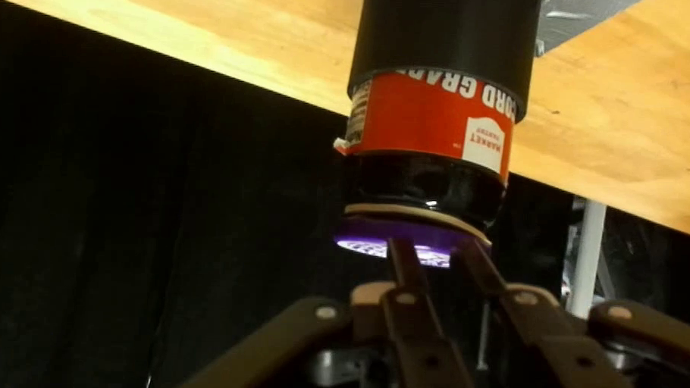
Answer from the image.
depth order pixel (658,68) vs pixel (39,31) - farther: pixel (39,31)
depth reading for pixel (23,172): 64 centimetres
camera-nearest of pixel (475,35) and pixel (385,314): pixel (385,314)
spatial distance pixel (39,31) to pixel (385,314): 71 centimetres
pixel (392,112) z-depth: 21 centimetres
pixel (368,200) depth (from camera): 21 centimetres
